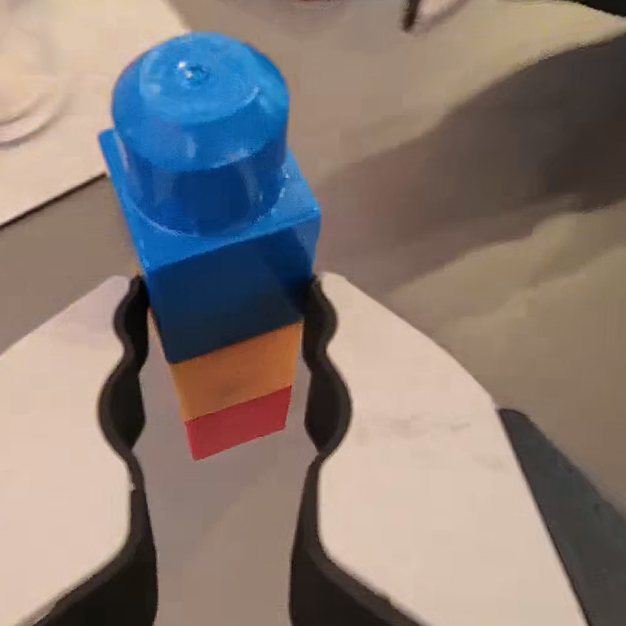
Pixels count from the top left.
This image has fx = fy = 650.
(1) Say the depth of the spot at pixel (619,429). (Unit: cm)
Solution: 33.3 centimeters
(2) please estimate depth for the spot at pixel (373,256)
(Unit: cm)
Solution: 35.4 centimeters
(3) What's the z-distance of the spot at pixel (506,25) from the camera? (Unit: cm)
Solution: 42.3 centimeters
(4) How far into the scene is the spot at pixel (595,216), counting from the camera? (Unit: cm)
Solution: 37.7 centimeters
